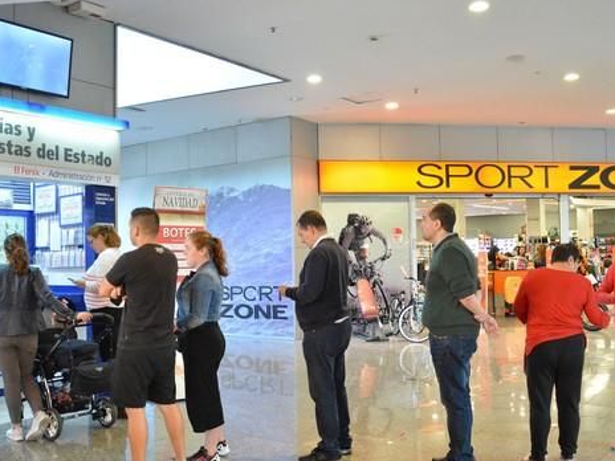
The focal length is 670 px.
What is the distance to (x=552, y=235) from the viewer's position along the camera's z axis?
13.8 m

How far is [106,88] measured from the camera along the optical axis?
20.5 feet

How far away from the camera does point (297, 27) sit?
7016 millimetres

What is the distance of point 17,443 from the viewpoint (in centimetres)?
468

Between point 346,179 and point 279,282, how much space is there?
2.23m

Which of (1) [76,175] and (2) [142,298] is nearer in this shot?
(2) [142,298]

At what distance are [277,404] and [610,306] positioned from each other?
286 centimetres

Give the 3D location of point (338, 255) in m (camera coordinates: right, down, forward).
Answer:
(0.19, 0.15, 4.14)

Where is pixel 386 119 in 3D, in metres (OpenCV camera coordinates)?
(1.39, -1.96, 11.99)

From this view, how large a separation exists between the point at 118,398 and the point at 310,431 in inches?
72.4

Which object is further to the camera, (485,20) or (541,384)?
(485,20)

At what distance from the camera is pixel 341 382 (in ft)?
14.3

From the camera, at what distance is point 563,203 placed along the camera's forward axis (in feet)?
44.1

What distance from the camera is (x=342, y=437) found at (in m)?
4.39

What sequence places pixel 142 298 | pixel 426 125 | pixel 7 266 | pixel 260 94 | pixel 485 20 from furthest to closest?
pixel 426 125
pixel 260 94
pixel 485 20
pixel 7 266
pixel 142 298

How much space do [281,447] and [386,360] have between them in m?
4.08

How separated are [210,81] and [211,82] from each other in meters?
0.03

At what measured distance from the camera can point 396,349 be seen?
964cm

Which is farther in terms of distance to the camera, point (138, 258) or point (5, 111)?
point (5, 111)

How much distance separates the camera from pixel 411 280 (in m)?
12.0

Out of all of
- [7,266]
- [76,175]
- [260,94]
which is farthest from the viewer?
[260,94]

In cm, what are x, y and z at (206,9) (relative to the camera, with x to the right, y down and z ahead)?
(-99, -215, 648)

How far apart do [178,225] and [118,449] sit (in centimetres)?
224
